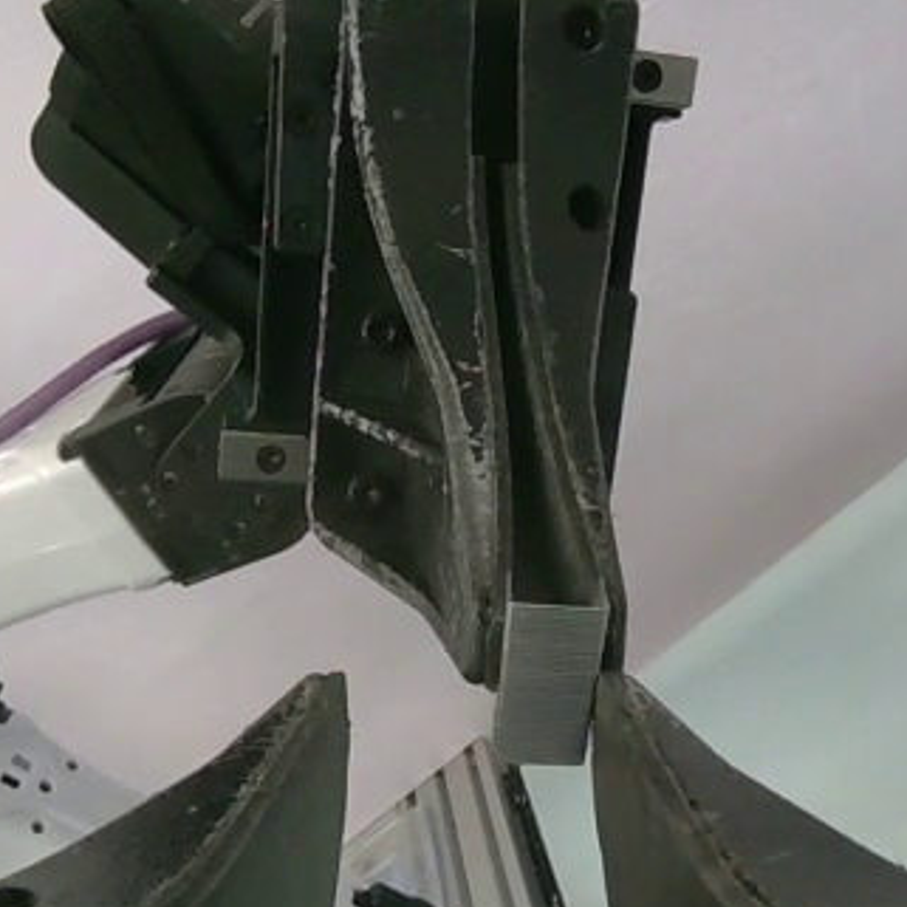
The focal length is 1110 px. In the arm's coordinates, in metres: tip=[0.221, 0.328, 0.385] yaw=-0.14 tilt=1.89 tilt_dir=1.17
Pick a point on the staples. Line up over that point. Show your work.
Staples: at (549, 690)
Spot straight below the gripper: below the image
Offset right in the image ≈ 0.007 m
Offset up in the image ≈ 0.006 m
Image right, in the arm's axes = (cos(yaw), sin(yaw)) = (cos(-0.14), sin(-0.14)) = (0.990, -0.140)
Image up, in the arm's axes = (-sin(yaw), cos(yaw)) = (0.140, 0.990)
Move = offset right * image right + offset up * image up = 0.007 * (0.990, -0.140) + 0.006 * (0.140, 0.990) = (0.008, 0.005) m
New position = tip + move = (0.221, 0.328) + (0.008, 0.005) = (0.229, 0.333) m
Distance to move = sqrt(0.008^2 + 0.005^2) = 0.009 m
Lined up to begin with (within 0.02 m)? 0.009 < 0.02, so yes
